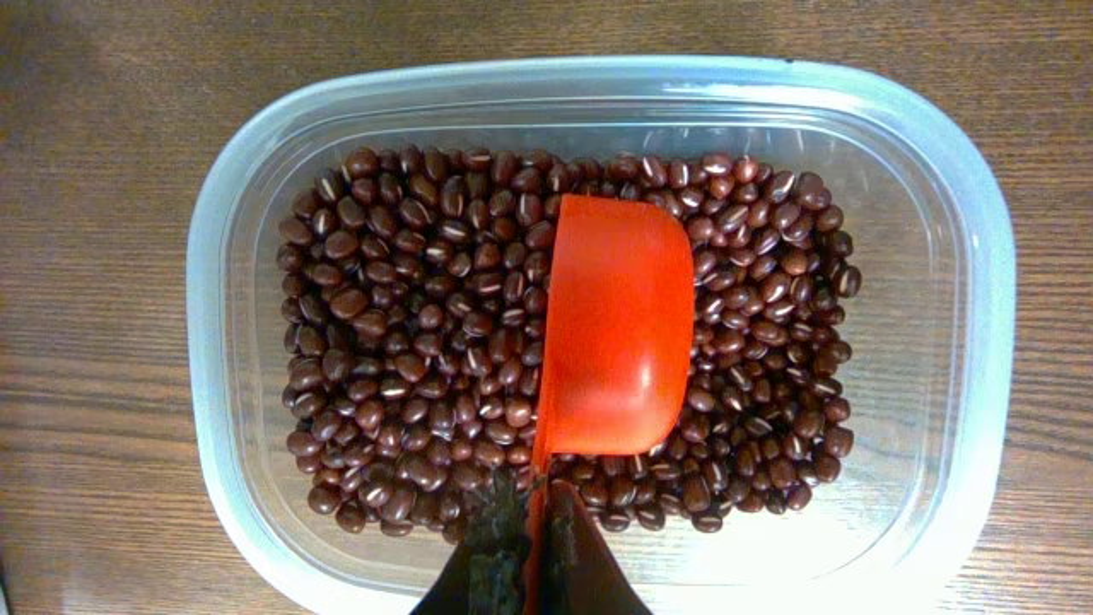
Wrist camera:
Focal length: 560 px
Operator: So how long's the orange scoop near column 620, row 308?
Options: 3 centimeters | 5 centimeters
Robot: 5 centimeters
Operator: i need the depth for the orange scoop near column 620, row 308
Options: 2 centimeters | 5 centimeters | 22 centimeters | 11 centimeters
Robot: 11 centimeters
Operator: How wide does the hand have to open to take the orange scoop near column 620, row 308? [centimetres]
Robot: 3 centimeters
